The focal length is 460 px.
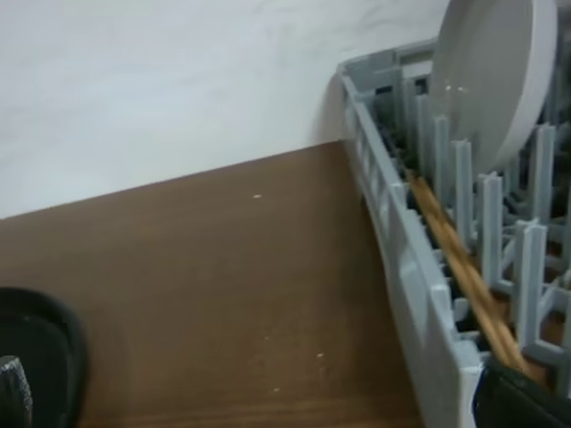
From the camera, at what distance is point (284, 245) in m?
0.441

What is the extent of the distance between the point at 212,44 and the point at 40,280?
13.34 inches

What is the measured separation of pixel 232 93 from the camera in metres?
0.584

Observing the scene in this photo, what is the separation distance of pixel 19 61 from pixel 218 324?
437 millimetres

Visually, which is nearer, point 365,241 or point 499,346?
point 499,346

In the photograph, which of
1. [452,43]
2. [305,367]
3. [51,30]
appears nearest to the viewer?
[305,367]

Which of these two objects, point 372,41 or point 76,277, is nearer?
point 76,277

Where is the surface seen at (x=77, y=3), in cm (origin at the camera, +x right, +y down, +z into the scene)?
(-24.5, -24.9, 52.3)

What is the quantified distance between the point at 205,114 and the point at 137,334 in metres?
0.320

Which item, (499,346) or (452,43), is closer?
(499,346)

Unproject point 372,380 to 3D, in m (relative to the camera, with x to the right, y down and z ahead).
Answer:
(0.053, 0.104, 0.293)

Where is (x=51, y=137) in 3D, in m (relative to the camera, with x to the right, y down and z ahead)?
(-0.317, -0.104, 0.599)

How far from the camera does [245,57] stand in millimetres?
563

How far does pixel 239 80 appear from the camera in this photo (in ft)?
1.892

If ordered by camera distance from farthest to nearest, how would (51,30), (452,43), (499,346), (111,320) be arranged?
(51,30), (452,43), (111,320), (499,346)

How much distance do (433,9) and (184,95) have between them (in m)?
0.313

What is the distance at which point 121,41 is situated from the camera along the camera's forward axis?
1.793ft

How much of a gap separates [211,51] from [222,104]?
0.067m

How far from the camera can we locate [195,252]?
464 mm

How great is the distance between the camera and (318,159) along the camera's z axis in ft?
1.921

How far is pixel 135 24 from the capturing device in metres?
0.538

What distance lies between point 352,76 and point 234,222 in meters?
0.231

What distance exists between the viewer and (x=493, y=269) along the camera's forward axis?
317 mm
